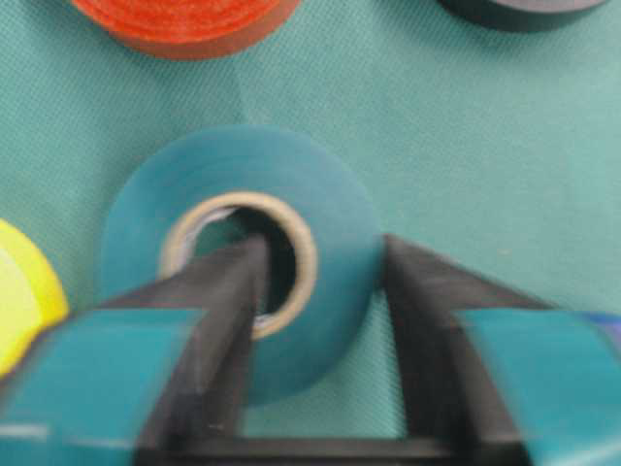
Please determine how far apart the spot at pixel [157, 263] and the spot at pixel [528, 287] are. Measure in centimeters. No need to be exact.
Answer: Approx. 9 cm.
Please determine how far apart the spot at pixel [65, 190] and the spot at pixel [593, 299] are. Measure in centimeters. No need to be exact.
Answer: Approx. 15 cm.
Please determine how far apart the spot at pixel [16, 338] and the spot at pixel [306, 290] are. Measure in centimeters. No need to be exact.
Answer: Approx. 7 cm.
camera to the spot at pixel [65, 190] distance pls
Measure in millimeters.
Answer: Approx. 168 mm.
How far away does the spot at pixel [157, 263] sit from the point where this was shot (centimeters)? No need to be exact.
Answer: Approx. 15 cm.
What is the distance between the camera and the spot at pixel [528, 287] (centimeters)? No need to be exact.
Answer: Approx. 12 cm.
